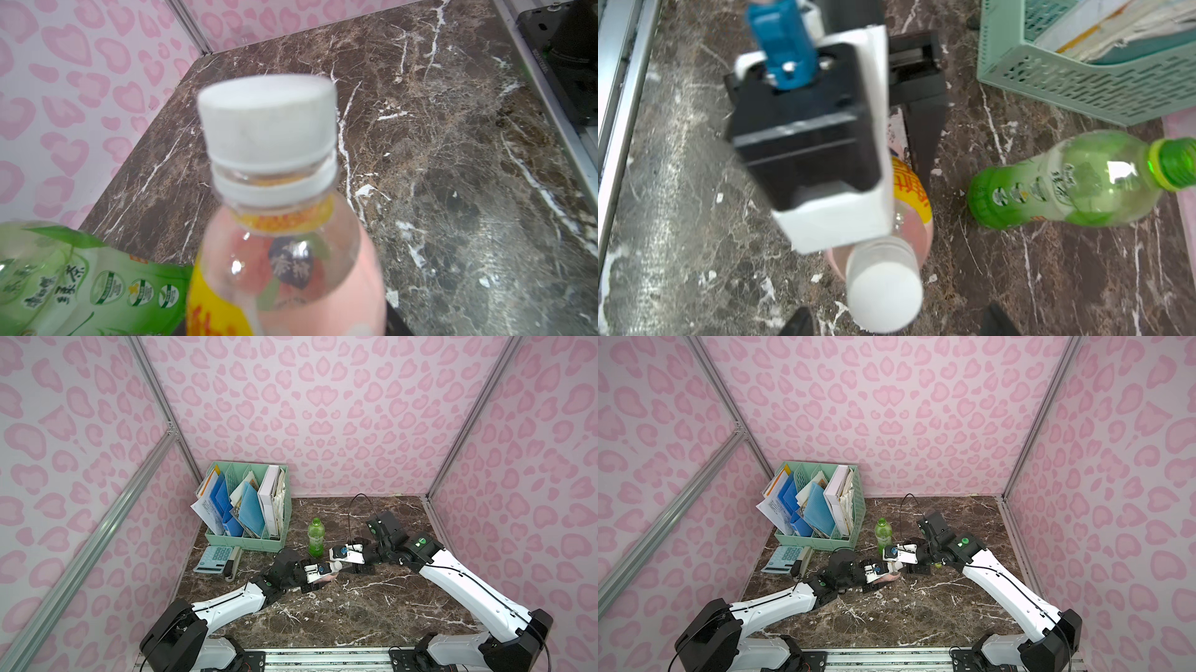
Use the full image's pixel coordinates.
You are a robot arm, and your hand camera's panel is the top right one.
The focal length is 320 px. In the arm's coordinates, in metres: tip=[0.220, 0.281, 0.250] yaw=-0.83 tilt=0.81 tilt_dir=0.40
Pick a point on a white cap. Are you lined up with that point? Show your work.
White cap: pixel (884, 296)
Where the gripper would land if it went straight down: (875, 308)
Error right in the picture ≈ 0.003 m
Error up in the picture ≈ 0.004 m
Picture right, in the arm's axes = (cos(yaw), sin(yaw)) = (cos(-0.83), sin(-0.83)) = (0.675, -0.738)
Picture up, in the arm's axes = (-sin(yaw), cos(yaw)) = (0.738, 0.675)
Move = error right × picture right + error up × picture up = 0.003 × (0.675, -0.738) + 0.004 × (0.738, 0.675) = (0.005, 0.000) m
New position = tip + move = (0.220, 0.281) + (0.005, 0.000) = (0.225, 0.281) m
Length of the move = √(0.005² + 0.000²) = 0.005 m
Lined up (within 0.02 m)? 0.005 < 0.02, so yes
